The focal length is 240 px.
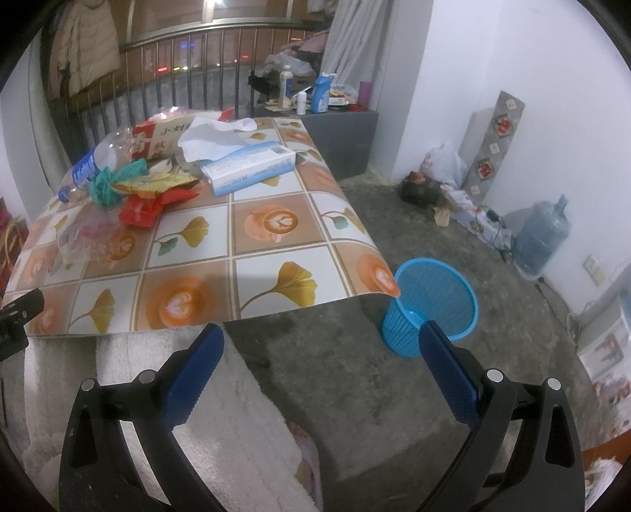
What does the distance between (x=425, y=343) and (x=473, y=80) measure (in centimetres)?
164.6

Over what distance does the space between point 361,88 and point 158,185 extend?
1.196 m

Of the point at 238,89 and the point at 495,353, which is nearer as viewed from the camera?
the point at 495,353

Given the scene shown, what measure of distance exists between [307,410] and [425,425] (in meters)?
0.320

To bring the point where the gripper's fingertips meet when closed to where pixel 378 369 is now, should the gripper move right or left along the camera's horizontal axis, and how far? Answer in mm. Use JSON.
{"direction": "right", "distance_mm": 152}

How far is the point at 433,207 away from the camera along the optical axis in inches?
46.56

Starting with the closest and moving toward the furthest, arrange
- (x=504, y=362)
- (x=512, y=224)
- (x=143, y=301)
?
(x=143, y=301) < (x=504, y=362) < (x=512, y=224)

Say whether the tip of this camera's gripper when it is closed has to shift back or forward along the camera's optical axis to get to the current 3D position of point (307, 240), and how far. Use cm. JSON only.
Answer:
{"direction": "forward", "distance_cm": 7.3}

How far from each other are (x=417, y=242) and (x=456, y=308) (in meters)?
0.430

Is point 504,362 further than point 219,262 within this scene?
Yes

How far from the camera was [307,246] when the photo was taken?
198mm

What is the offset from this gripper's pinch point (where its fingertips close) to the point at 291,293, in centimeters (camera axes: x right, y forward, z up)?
(-2.2, 3.5, 1.2)

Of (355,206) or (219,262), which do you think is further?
(355,206)

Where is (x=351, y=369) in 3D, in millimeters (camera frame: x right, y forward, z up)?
(76, 590, -296)

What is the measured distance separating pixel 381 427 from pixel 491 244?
1.086 m

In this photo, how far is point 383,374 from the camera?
0.587 metres

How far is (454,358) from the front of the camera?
7.4cm

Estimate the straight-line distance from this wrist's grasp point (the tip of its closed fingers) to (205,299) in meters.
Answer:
0.086

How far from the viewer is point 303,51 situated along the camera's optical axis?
115.6 cm

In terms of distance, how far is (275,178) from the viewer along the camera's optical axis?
10.70 inches

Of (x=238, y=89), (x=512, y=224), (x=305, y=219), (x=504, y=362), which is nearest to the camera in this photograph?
(x=305, y=219)

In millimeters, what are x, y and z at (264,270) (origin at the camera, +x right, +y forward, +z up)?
(-43, 176, -10)

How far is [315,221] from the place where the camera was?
0.726 ft

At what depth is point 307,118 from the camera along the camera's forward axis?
2.803 ft

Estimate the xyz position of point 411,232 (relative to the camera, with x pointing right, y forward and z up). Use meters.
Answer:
(0.398, 1.025, 0.112)

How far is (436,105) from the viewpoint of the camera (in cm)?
104.0

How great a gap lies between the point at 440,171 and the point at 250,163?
134.3 centimetres
